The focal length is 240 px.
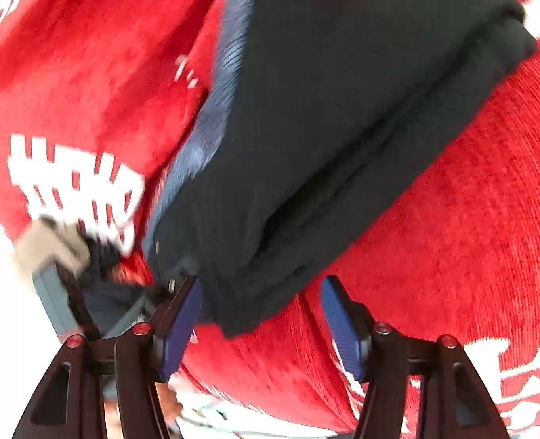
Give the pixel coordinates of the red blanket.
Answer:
(464, 225)

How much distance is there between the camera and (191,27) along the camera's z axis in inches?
7.92

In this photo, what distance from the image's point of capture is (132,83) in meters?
0.24

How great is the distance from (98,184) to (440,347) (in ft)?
1.66

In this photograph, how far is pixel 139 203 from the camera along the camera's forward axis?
1.395 feet

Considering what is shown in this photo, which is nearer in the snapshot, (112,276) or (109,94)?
(109,94)

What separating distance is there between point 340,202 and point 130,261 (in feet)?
2.19

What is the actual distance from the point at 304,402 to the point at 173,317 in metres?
0.22

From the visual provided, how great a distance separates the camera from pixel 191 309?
0.10 m

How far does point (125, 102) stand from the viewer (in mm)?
258

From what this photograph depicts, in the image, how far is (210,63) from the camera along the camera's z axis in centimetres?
21.8

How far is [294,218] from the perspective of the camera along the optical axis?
151mm

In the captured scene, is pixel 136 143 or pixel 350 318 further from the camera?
pixel 136 143

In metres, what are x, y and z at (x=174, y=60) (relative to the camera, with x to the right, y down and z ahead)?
(-0.115, -0.193, 0.235)

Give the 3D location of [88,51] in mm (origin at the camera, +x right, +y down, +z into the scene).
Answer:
(-209, -197, 173)

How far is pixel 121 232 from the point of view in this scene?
49.7 cm

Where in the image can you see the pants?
(345, 114)

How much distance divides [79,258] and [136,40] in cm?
53.0

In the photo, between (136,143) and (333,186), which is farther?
(136,143)
